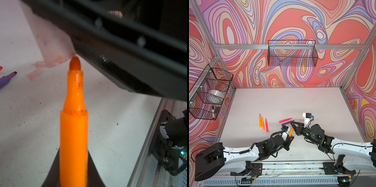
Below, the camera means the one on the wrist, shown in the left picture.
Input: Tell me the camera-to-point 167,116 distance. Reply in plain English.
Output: It's 0.410 metres away.
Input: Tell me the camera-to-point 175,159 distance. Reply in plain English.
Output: It's 0.311 metres away.
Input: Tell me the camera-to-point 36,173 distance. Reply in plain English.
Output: It's 0.146 metres away.
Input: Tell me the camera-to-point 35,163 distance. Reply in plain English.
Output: It's 0.151 metres away.
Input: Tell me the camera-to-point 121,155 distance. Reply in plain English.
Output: It's 0.247 metres away.
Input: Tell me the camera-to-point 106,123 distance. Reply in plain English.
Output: It's 0.268 metres away.
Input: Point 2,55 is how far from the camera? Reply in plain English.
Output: That's 0.207 metres.
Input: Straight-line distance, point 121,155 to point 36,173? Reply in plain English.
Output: Roughly 0.177 metres.
